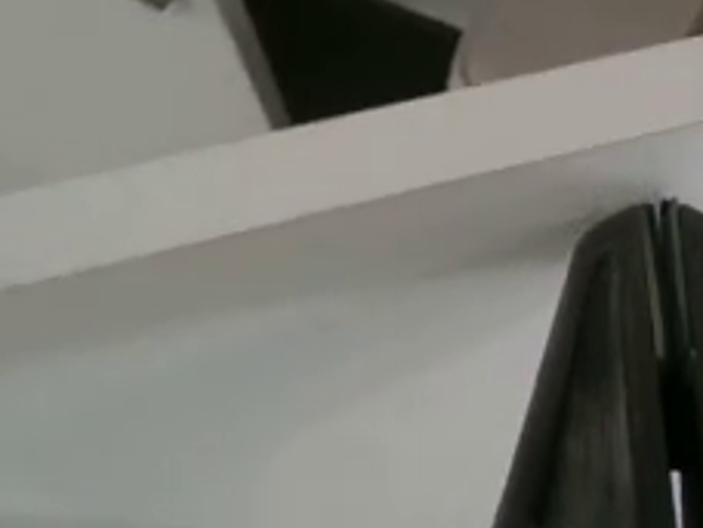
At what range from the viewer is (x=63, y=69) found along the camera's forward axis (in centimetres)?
46.9

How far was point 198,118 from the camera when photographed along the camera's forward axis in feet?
1.456

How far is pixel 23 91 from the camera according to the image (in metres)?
0.522

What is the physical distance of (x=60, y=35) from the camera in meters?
0.435

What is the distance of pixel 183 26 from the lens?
1.231 ft
